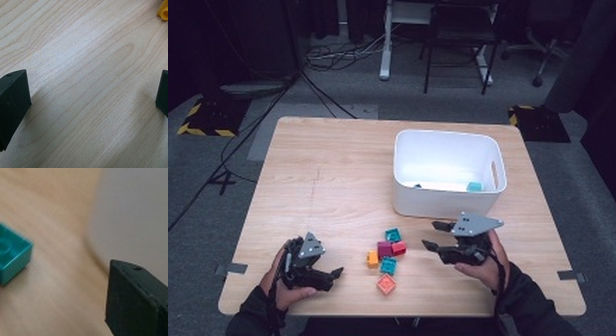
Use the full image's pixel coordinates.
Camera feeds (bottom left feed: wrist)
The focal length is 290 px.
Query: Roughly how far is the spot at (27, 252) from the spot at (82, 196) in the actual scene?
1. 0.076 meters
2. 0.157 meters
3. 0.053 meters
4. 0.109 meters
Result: 4.
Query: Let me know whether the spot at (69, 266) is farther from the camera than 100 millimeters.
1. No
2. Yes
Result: 2.
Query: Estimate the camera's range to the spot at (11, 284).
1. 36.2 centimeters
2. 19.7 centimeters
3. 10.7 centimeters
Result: 2.
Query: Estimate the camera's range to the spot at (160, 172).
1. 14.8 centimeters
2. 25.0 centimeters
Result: 1.
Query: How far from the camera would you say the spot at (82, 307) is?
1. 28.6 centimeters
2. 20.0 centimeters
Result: 2.
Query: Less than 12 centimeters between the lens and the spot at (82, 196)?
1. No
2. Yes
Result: 1.
